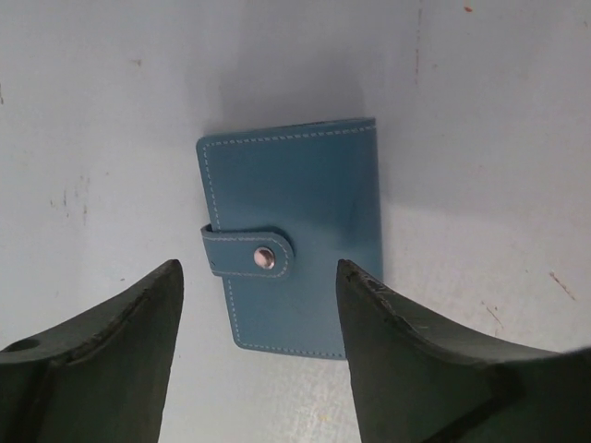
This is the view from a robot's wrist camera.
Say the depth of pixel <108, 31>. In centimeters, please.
17.6
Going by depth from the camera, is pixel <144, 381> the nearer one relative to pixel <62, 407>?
no
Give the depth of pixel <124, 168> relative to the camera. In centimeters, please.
19.6
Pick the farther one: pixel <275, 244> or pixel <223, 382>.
pixel <223, 382>
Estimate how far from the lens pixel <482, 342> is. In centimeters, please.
7.7
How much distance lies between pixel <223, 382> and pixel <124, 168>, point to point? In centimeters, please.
13.3
